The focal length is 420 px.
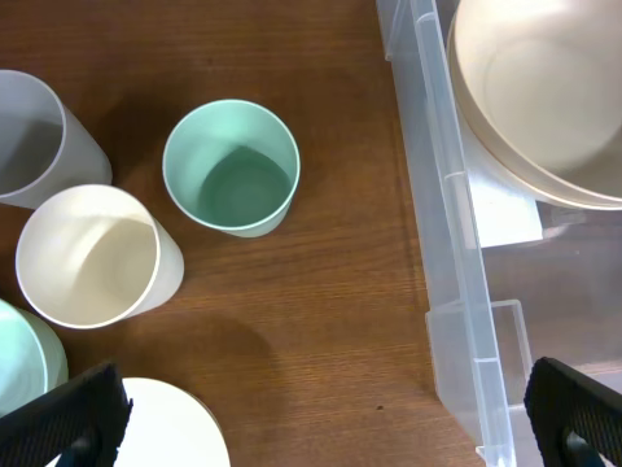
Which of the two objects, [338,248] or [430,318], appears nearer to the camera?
[430,318]

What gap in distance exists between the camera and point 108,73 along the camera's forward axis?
345 millimetres

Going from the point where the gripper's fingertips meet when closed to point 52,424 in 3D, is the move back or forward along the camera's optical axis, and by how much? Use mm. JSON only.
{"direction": "back", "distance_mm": 22}

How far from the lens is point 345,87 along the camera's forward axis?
342 millimetres

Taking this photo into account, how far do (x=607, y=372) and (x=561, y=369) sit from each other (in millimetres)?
282

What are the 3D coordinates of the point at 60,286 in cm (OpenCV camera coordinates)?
(-14.9, 3.1, 25.6)

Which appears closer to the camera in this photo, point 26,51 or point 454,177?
point 454,177

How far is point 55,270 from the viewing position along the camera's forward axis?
256 millimetres

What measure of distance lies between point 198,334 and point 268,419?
78 mm

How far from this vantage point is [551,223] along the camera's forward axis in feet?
1.04

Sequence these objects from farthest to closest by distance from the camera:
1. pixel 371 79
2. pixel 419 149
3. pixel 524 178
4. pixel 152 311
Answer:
pixel 371 79, pixel 152 311, pixel 419 149, pixel 524 178

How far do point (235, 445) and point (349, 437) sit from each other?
0.08m

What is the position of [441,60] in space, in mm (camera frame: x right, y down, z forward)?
(61, -82, 195)

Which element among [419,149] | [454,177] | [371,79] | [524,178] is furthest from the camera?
[371,79]

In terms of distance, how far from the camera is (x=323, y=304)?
0.31 metres

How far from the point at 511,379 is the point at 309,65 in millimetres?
289

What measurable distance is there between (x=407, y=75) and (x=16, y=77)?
0.24 metres

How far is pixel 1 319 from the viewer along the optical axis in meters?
0.30

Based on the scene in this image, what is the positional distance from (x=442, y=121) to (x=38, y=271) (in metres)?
0.23

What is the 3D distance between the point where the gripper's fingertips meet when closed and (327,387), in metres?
0.22

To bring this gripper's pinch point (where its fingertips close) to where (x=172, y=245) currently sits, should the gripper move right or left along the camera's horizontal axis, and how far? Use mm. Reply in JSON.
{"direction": "left", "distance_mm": 93}

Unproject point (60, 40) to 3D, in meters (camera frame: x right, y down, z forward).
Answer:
(-0.204, -0.157, 0.351)

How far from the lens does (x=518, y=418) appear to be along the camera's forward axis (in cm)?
29.2

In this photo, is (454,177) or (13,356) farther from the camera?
(13,356)

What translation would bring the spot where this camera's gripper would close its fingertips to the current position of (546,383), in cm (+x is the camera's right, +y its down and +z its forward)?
(4.6, -0.2, -0.9)

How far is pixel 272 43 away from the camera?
350 mm

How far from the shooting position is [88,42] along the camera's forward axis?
1.150 ft
